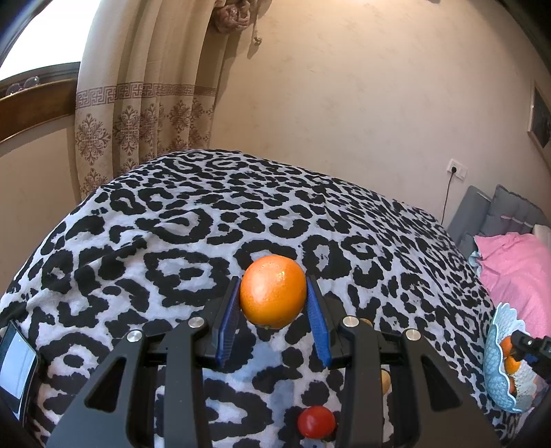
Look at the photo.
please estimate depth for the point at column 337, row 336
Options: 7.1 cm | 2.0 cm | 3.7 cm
7.1 cm
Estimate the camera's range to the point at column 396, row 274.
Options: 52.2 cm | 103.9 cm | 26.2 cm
26.2 cm
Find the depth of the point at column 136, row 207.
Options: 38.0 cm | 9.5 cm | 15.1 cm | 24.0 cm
24.0 cm
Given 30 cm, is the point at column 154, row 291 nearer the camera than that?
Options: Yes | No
Yes
